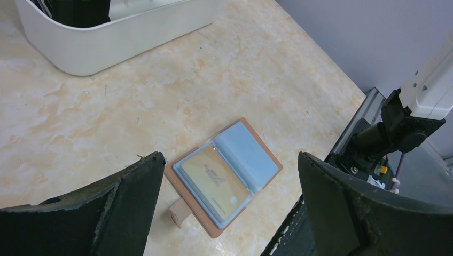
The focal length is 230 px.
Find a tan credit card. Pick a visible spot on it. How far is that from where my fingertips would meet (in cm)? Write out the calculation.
Where the fingertips would meet: at (230, 158), depth ≈ 14.9 cm
Tan credit card: at (210, 173), depth ≈ 29.6 cm
Ahead = object depth − fingertip depth = 29.6 − 14.9 = 14.7 cm
Right of the fingertips ≈ -2.6 cm
Down from the fingertips ≈ 3.8 cm
Straight-line distance = √(ahead² + right² + down²) = √(14.7² + (-2.6)² + 3.8²) = 15.4 cm
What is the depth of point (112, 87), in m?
0.30
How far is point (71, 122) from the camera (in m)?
0.26
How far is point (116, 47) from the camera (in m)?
0.29
